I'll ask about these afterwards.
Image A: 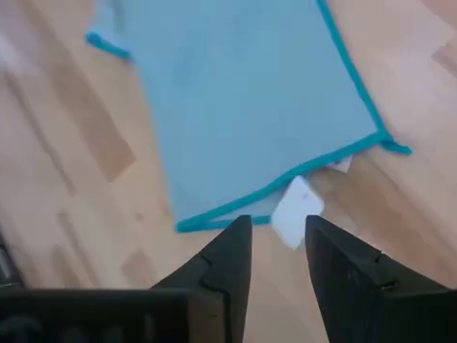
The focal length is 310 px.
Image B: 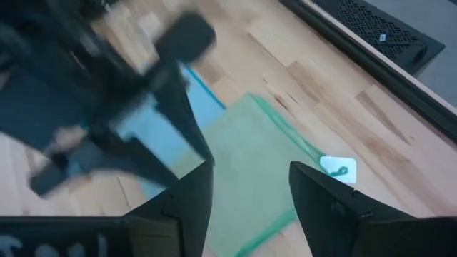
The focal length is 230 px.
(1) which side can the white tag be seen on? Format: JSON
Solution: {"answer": "right"}
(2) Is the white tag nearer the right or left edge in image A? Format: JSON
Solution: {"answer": "right"}
